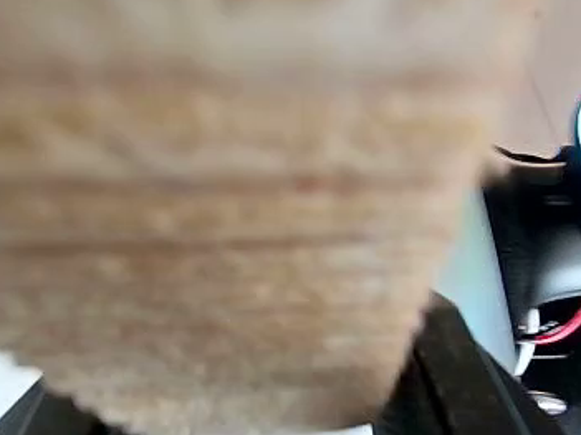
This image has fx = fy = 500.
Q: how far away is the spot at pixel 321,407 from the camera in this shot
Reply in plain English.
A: Maybe 68 millimetres.
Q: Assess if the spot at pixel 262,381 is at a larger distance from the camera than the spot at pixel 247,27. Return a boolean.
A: True
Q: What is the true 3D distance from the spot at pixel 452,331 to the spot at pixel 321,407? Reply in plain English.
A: Looks like 21 millimetres.
